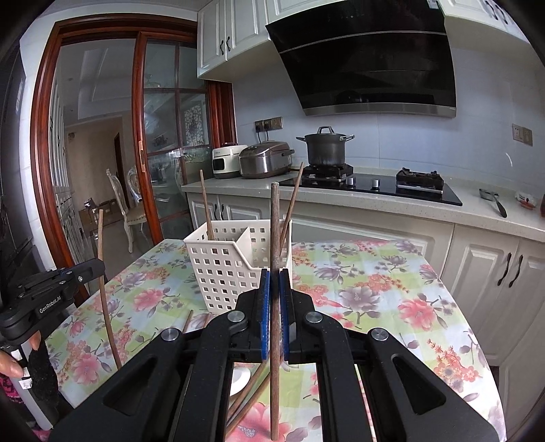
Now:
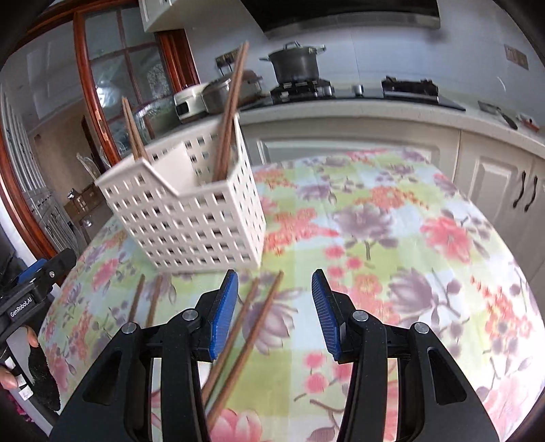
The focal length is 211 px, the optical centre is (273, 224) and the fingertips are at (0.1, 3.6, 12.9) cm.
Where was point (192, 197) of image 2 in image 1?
[259, 271]
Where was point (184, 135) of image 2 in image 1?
[250, 223]
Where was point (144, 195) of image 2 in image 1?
[224, 261]
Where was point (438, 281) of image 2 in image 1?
[403, 340]
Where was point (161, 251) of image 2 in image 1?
[219, 298]
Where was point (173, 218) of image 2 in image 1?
[240, 280]
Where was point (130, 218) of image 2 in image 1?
[204, 271]
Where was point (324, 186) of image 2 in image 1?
[335, 269]
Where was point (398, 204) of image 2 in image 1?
[386, 288]
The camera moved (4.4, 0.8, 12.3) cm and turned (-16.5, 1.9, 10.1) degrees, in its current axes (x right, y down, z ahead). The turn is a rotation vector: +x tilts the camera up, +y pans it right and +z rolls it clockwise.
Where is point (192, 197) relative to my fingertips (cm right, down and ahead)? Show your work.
Match in image 1: (259, 271)
Lens distortion: too large to triangulate
Depth by eye ≈ 16.6 cm
Right of the camera ≈ -6.8 cm
Down from the camera ≈ -2.3 cm
From the fingertips = (right, down, depth) - fingertips = (-6.8, -2.3, 16.6) - (0.1, 3.6, 12.9) = (-6.9, -5.9, 3.7) cm
Between the fingers? no
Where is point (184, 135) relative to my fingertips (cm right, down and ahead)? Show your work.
Match in image 1: (250, 223)
Lens distortion: too large to triangulate
Depth by eye ≈ 20.7 cm
Right of the camera ≈ -10.1 cm
Down from the camera ≈ -10.1 cm
From the fingertips = (right, down, depth) - fingertips = (-10.1, -10.1, 20.7) - (0.1, 3.6, 12.9) = (-10.2, -13.7, 7.8) cm
Between the fingers? no
